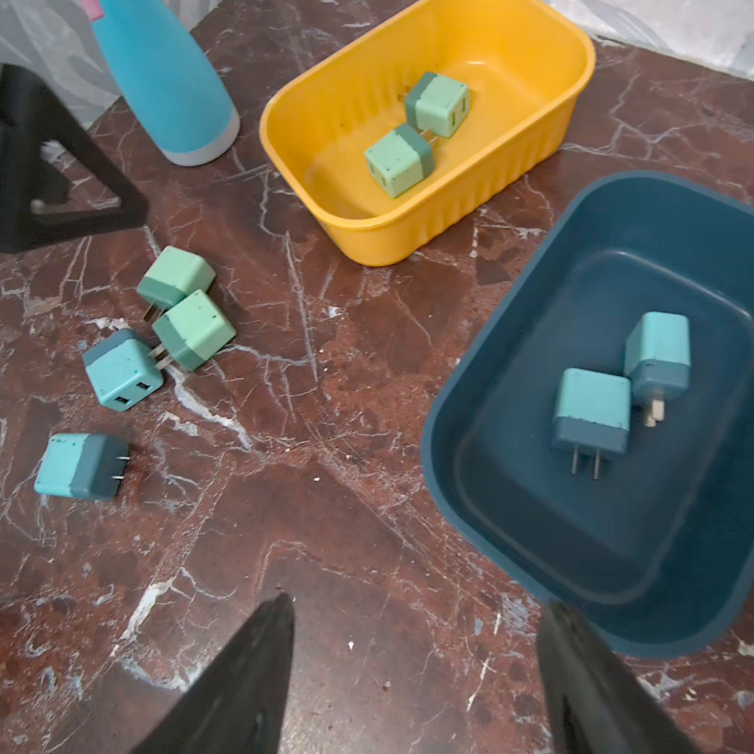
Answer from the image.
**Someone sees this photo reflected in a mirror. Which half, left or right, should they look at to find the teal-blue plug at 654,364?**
Left

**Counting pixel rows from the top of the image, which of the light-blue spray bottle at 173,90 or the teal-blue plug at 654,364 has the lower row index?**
The light-blue spray bottle

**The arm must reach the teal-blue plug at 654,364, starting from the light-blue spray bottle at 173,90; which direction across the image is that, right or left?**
Right

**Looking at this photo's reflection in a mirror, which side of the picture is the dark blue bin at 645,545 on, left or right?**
Left

